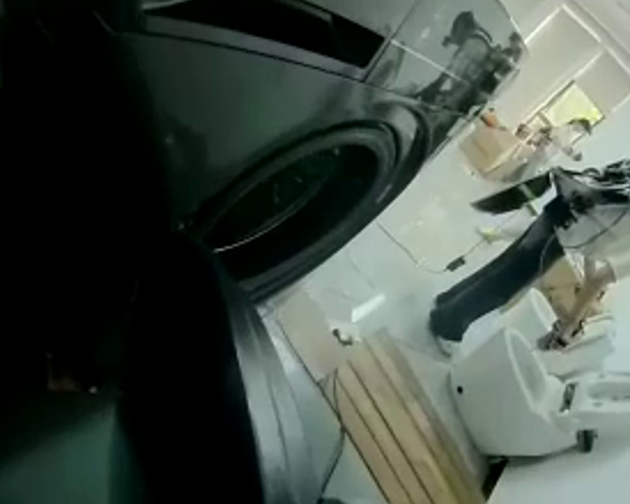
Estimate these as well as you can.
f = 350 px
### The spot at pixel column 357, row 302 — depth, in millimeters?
1664 mm

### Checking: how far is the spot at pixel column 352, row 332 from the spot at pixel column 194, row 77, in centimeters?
138.6 cm

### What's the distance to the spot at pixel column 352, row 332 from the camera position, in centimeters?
149.5 cm

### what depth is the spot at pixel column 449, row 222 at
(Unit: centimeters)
294.8 cm

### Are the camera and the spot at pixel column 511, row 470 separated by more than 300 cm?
no

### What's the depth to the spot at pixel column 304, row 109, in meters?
0.305 m

